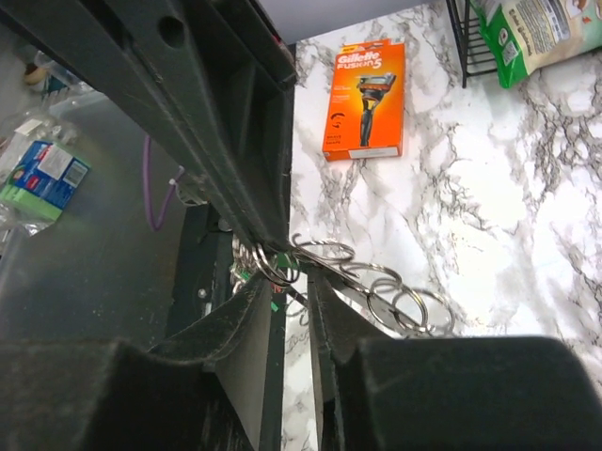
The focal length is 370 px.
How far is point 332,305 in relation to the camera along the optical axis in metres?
0.100

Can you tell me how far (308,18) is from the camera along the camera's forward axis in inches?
24.72

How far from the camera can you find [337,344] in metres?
0.074

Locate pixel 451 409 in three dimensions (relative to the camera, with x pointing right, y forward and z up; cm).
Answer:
(1.2, 3.0, -1.5)

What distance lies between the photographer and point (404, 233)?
1.378 feet

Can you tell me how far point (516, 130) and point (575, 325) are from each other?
22.6 centimetres

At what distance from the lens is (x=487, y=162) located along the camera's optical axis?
1.390 ft

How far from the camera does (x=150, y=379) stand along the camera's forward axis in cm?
4.3

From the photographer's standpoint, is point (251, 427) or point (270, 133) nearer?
point (251, 427)

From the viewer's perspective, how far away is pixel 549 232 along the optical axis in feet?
1.210

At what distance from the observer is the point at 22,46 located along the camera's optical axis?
2.364 metres

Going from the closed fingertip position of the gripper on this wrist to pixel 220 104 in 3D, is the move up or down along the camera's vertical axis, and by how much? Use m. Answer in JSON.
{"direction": "up", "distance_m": 0.066}

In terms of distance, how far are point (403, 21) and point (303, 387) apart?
54.6 centimetres

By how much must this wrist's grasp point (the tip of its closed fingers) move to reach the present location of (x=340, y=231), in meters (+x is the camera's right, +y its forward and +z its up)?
(0.051, 0.299, 0.015)

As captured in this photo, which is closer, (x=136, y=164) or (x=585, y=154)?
(x=585, y=154)

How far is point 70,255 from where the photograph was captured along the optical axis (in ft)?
1.937

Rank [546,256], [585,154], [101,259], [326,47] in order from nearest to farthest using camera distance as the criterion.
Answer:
[546,256] → [585,154] → [101,259] → [326,47]

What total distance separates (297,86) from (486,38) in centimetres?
27.3

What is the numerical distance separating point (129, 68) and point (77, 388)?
4.55 inches

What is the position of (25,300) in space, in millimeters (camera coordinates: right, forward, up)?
(-441, 579, -116)

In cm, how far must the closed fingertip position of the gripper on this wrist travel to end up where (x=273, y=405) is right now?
29.3

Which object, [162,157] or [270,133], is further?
[162,157]

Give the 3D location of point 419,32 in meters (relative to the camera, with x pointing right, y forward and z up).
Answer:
(0.174, 0.547, 0.292)

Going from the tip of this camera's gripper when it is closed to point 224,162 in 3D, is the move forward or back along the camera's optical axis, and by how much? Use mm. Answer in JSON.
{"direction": "back", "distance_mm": 21}

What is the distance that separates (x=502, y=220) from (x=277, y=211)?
331 mm

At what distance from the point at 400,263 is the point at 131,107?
0.337 meters

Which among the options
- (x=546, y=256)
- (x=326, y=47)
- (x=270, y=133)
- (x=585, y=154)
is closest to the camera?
(x=270, y=133)
